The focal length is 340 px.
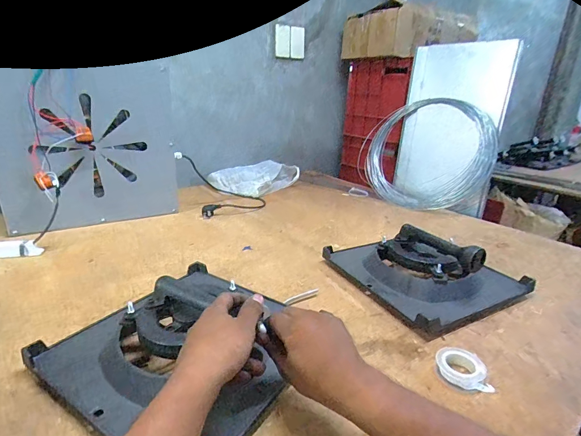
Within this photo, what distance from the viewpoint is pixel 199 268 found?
66.6 centimetres

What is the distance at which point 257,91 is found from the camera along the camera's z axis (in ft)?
4.60

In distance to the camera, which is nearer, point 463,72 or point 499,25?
point 463,72

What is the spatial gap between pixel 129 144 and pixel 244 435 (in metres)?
0.79

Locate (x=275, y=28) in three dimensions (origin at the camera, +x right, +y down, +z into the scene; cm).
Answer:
(-6.0, -75.5, 134.5)

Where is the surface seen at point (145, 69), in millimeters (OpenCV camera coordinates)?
(-373, -382, 872)

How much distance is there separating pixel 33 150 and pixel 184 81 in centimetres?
61.6

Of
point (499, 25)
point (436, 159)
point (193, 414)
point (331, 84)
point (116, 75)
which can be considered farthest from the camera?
point (499, 25)

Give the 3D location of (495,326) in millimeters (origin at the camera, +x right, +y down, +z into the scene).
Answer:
(343, 181, 565)

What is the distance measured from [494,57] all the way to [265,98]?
839 millimetres

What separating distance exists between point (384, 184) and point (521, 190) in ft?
3.78

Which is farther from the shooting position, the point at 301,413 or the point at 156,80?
the point at 156,80

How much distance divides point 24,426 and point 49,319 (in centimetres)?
20.5

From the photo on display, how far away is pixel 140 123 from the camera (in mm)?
904

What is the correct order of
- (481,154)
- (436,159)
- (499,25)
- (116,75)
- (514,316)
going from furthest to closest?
(499,25)
(436,159)
(481,154)
(116,75)
(514,316)

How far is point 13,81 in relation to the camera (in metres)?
0.71

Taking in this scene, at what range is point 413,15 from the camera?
1265 millimetres

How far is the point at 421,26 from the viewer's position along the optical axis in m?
1.31

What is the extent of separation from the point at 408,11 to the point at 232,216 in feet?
3.24

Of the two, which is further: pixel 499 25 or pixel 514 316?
pixel 499 25

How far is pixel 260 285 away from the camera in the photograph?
2.207ft

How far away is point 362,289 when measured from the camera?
654 millimetres

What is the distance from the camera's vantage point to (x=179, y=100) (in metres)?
1.26
